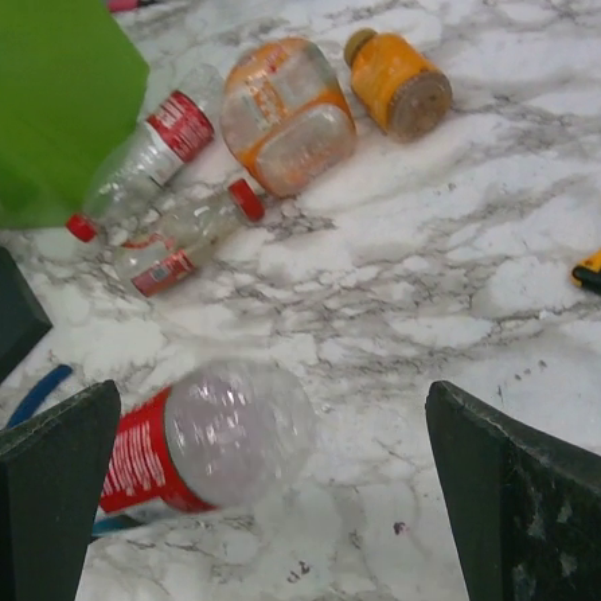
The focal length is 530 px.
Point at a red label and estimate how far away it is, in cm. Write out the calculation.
Location: (180, 121)
Endpoints: (161, 105), (202, 147)
Size in the image = √((202 − 161)² + (147 − 105)²) = 59 px
True size ≈ 5.9 cm
Distance = focal length × true size ÷ size in the image = 530 × 5.9 ÷ 59 = 53.0 cm
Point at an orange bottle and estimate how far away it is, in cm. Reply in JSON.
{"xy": [408, 94], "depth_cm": 42.9}
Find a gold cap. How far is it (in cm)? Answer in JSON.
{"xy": [359, 39], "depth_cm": 48.3}
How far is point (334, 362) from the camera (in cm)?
43.7
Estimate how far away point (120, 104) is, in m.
0.609
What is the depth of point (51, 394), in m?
0.553
